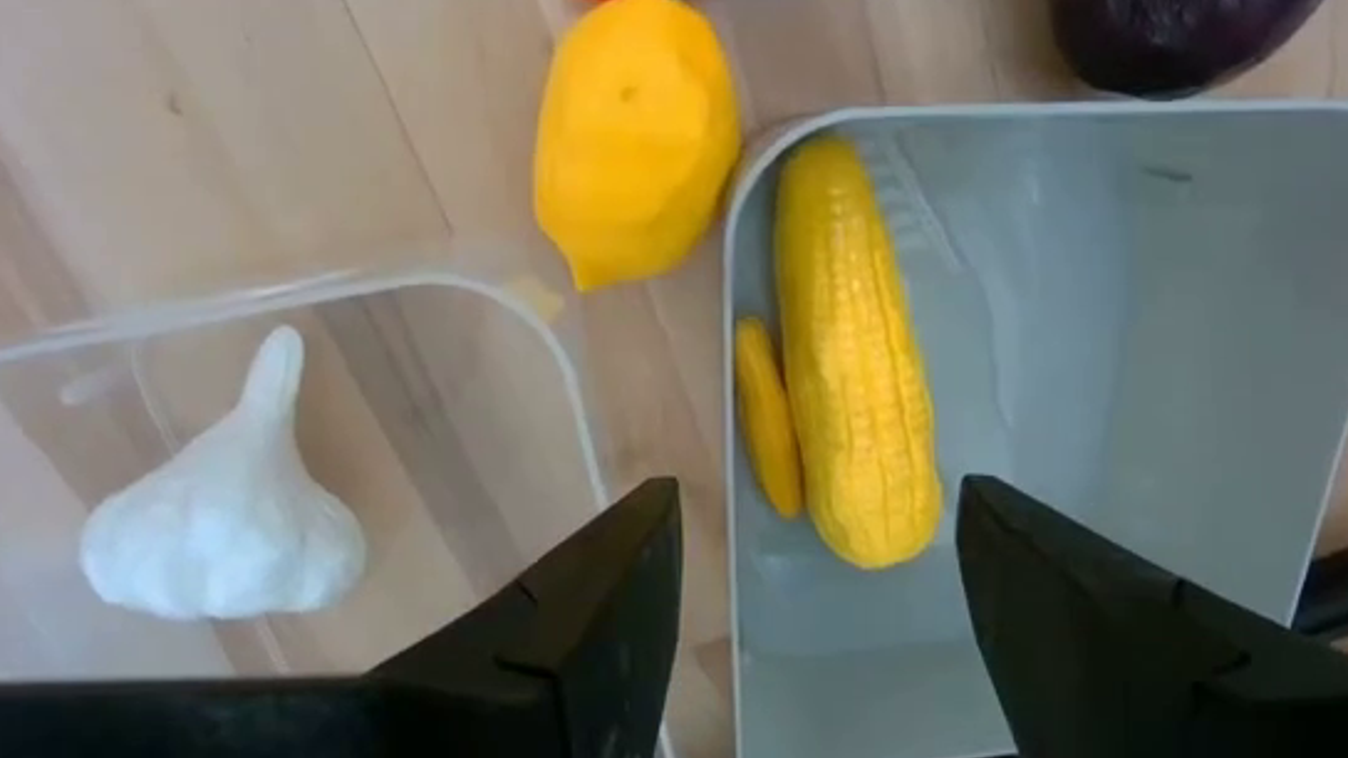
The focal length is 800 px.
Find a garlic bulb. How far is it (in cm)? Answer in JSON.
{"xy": [221, 543], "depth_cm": 18.2}
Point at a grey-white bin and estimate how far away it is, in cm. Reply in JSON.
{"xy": [1146, 246], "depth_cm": 22.9}
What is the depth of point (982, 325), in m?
0.241
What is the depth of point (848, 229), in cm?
20.1
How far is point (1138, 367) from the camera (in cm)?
23.8
